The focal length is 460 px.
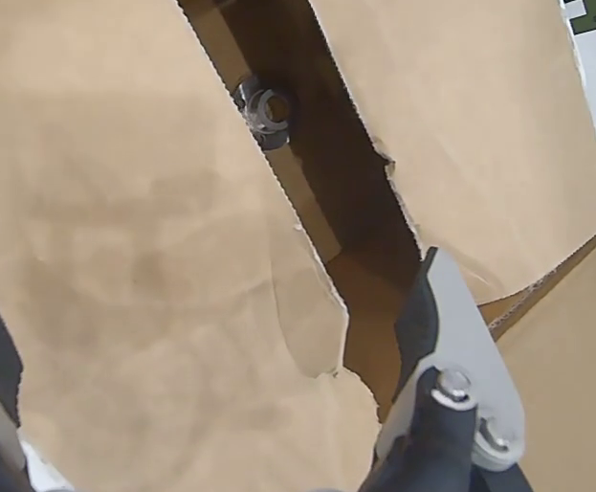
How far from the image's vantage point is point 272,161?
0.354 metres

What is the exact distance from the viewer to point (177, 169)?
6.21 inches

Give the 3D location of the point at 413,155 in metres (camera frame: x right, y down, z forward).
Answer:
(0.049, -0.039, 0.211)

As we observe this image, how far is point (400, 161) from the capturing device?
20.8 cm

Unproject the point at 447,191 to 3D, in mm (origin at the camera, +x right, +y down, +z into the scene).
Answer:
(66, -25, 224)

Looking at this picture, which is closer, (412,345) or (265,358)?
(412,345)

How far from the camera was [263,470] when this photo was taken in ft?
0.616

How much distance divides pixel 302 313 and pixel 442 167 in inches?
3.71

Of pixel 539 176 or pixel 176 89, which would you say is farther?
pixel 539 176

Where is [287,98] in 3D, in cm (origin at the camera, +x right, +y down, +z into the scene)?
(-0.7, -10.9, 34.0)

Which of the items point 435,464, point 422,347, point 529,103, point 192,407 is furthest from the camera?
point 529,103

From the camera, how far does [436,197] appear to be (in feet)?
0.725

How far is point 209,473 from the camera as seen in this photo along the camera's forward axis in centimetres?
17.6

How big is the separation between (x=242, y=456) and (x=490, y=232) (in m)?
0.155

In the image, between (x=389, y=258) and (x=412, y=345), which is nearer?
(x=412, y=345)

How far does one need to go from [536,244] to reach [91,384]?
223 millimetres

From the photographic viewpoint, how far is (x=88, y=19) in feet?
0.445

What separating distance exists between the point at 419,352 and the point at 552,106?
194mm

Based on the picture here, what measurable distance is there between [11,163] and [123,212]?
4.0 centimetres

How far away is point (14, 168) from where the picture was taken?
0.425ft

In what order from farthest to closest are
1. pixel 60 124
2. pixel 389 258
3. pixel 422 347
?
pixel 389 258
pixel 60 124
pixel 422 347

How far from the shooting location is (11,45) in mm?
125

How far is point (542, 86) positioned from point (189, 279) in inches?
7.83
